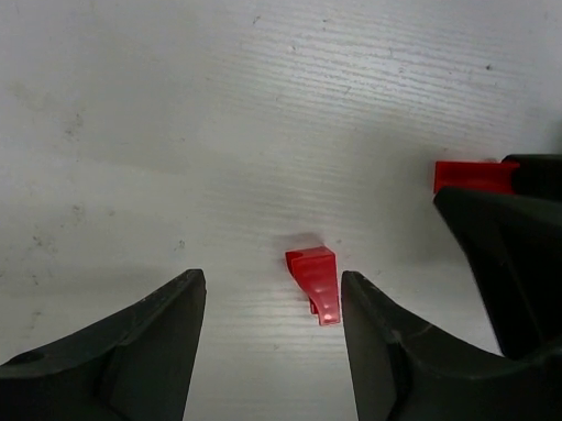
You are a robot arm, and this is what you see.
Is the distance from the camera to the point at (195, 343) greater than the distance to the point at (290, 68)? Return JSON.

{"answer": false}

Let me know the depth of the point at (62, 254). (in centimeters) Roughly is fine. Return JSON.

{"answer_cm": 18}

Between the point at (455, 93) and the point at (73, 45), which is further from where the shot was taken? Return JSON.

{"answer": "point at (455, 93)"}

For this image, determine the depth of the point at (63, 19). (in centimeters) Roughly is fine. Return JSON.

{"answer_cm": 17}

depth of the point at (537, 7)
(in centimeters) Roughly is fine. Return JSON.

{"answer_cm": 20}

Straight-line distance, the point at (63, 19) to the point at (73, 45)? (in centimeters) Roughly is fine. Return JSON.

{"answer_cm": 1}

